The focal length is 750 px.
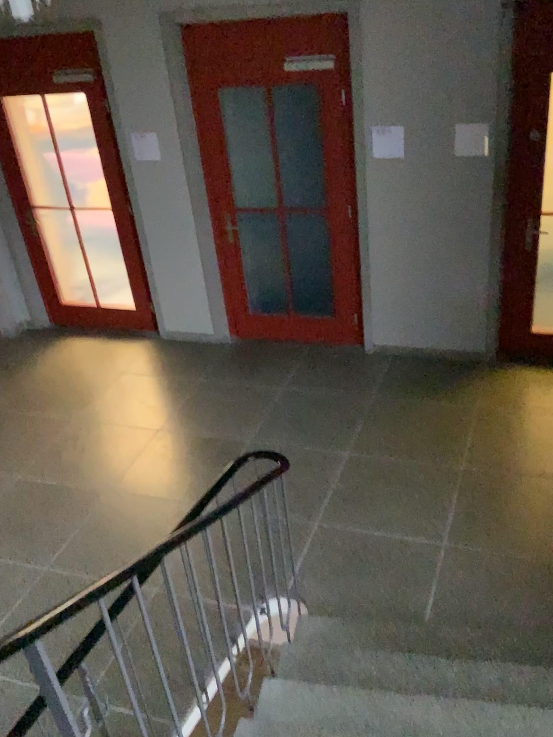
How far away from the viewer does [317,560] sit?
13.1 ft

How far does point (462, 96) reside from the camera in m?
4.73

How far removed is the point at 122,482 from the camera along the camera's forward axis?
481 centimetres

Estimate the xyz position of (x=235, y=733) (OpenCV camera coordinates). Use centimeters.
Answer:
(-14, 125, 254)

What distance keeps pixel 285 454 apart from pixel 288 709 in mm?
2255

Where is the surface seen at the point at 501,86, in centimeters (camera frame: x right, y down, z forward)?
(138, -174, 464)

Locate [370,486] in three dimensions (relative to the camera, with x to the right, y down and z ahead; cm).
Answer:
(57, 71, 453)

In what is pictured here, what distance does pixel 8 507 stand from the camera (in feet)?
15.4

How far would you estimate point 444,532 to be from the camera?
13.5 ft

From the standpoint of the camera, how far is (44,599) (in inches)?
156

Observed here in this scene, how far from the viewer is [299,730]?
258 centimetres

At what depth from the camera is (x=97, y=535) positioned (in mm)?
4354

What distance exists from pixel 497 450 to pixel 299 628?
1.98m

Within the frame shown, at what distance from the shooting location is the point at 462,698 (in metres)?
2.72

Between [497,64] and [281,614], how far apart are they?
3503 millimetres
